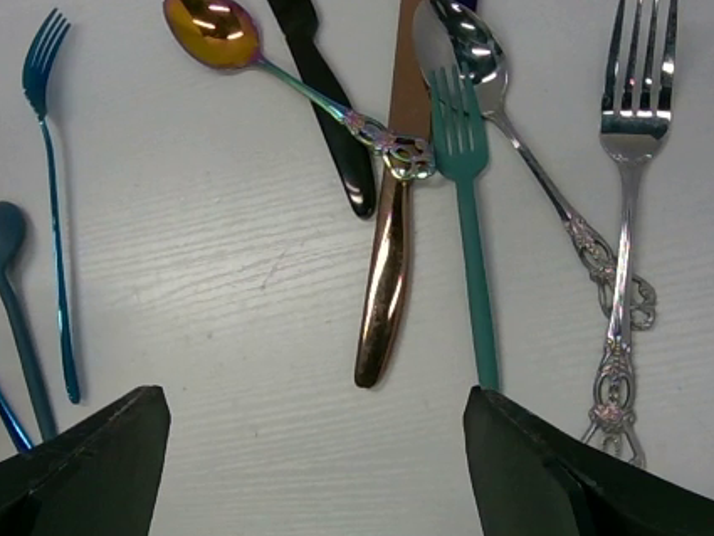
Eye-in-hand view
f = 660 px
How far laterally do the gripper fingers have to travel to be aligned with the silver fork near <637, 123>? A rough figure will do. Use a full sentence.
Compared with the fingertips, the silver fork near <637, 123> sits off to the side by 5 inches to the right.

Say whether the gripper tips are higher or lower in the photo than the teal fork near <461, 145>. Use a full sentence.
In the photo, the gripper tips appear lower than the teal fork near <461, 145>.

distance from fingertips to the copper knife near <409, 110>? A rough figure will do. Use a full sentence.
The separation between the fingertips and the copper knife near <409, 110> measures 7 inches.

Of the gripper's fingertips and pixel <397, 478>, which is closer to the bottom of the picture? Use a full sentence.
Pixel <397, 478> is nearer the bottom of the picture than the gripper's fingertips.

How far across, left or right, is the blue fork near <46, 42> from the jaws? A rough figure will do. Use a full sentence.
The left-right offset of the blue fork near <46, 42> with respect to the end effector is 6 inches to the left.

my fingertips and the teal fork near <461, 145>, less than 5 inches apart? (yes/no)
no

